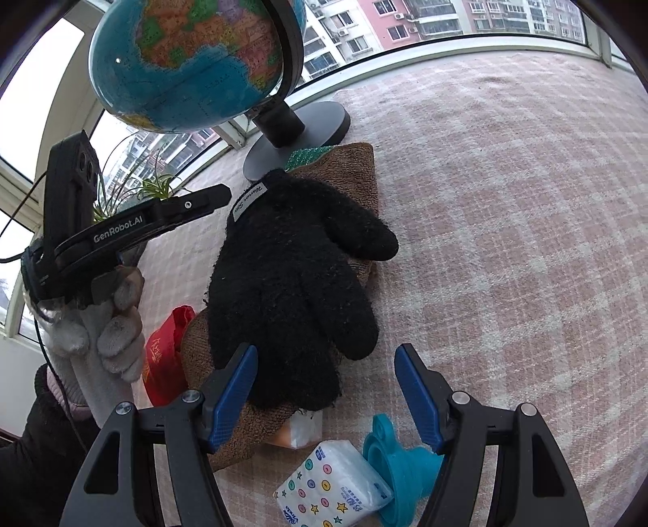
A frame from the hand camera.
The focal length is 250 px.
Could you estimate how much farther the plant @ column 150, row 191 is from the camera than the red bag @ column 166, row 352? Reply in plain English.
Just about 7.3 inches.

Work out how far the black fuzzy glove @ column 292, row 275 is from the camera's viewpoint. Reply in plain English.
It's roughly 5.2 inches from the lens.

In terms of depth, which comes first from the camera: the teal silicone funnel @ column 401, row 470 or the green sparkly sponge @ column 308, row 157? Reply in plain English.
The teal silicone funnel is the nearer one.

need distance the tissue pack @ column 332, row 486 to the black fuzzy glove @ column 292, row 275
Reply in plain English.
It's about 4.8 inches.

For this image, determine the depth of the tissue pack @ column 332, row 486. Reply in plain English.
Looks like 4.1 inches.

